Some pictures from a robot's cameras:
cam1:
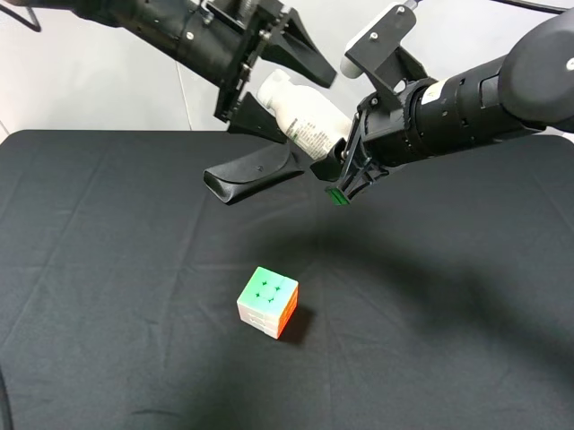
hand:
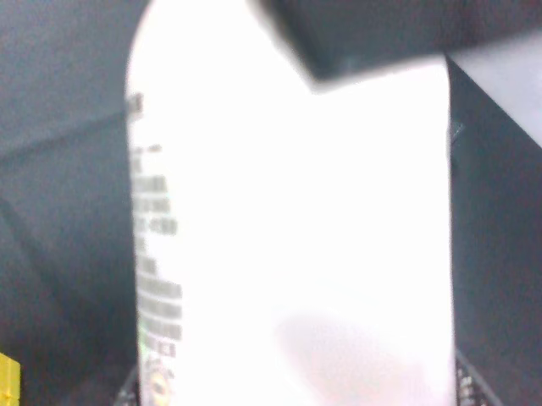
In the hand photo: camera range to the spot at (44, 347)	27.7 centimeters
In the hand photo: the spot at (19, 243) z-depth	29.9 centimeters
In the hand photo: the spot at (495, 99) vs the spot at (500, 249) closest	the spot at (500, 249)
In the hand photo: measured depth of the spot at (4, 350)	27.2 centimeters
